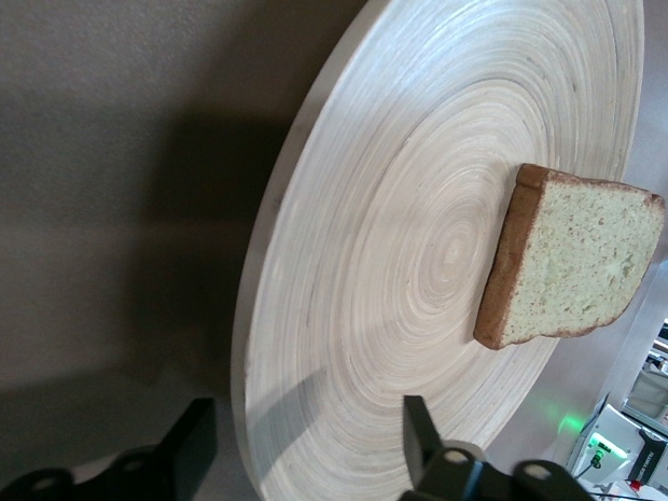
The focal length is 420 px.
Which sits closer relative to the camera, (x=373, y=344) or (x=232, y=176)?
(x=232, y=176)

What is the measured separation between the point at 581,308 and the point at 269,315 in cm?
25.6

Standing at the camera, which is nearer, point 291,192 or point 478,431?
point 291,192

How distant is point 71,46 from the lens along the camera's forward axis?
0.096 m

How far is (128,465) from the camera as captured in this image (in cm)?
10.8

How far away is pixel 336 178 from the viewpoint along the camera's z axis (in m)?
0.128

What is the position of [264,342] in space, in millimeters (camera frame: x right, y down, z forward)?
(-20, 26, 120)

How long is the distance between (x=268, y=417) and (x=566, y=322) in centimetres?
23.8

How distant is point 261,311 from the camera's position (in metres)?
0.113

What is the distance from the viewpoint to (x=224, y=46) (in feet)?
0.393

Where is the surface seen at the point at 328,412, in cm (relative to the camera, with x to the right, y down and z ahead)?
(-0.3, 7.0, 18.0)

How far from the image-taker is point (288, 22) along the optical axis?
0.427ft

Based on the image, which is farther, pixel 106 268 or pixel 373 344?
pixel 373 344

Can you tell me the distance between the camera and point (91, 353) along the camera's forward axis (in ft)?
0.407

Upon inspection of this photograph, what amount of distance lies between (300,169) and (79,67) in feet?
0.187

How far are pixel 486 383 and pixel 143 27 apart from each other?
29.0 cm

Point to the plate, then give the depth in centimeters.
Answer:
(386, 261), 18.7 centimeters

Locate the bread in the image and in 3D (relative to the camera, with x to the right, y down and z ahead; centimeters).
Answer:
[576,267], at (15.9, 1.1, 27.0)

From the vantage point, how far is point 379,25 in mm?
106
